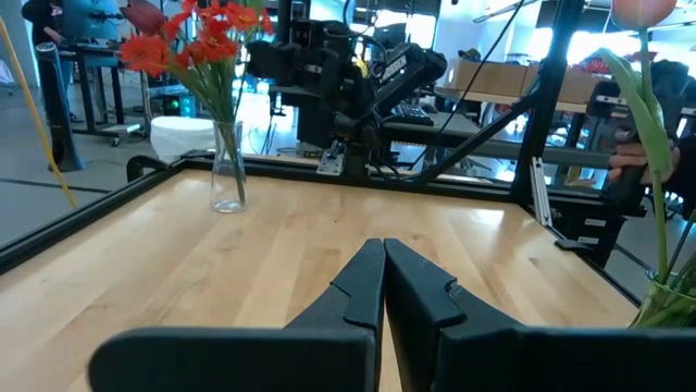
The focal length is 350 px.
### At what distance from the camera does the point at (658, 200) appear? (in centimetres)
Looks like 22.2 cm.

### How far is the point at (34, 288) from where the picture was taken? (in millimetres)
Roughly 355 mm from the viewpoint.

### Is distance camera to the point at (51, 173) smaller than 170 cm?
No

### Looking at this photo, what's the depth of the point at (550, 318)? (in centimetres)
I'd estimate 39.8 cm.

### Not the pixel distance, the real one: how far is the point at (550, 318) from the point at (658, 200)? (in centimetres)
Close to 22.4 cm.

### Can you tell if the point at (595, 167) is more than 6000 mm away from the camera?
No

